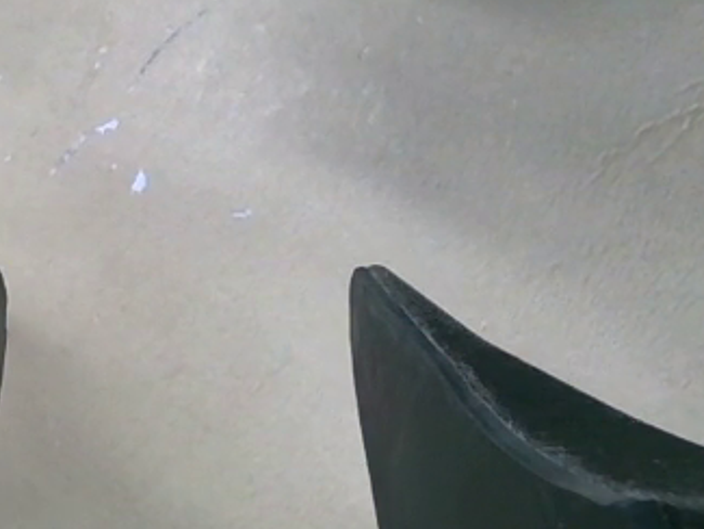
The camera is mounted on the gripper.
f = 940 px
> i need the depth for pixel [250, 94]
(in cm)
27.9
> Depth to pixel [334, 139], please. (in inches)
10.7
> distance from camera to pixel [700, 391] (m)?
0.245
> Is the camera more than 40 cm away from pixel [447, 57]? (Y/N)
N
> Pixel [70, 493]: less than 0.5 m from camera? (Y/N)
Y
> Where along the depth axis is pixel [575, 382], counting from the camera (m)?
0.254
